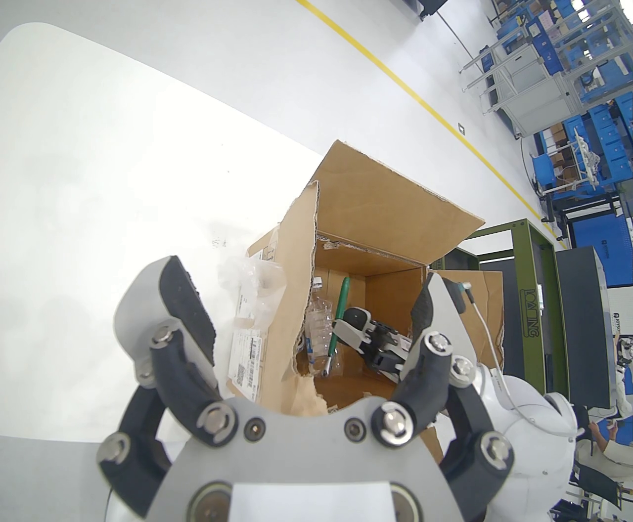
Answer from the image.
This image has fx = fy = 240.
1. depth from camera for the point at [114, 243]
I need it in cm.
33.6 cm
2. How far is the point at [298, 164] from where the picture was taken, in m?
0.528 m
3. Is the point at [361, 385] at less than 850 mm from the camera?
yes
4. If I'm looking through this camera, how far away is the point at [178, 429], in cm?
34.0 cm
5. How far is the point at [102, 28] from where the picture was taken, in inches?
34.3 in
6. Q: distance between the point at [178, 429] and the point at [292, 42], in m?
1.966 m
